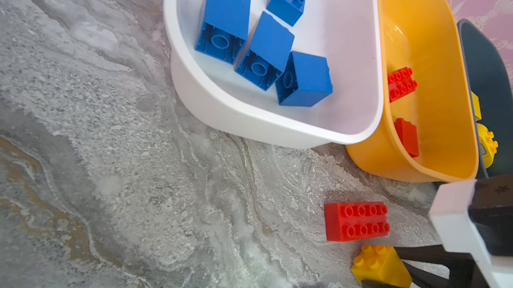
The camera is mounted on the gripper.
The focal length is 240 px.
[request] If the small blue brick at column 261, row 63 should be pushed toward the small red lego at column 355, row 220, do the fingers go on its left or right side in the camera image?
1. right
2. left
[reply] 2. left
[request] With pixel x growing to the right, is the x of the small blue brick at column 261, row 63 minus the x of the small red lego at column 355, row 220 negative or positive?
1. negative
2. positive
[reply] 1. negative
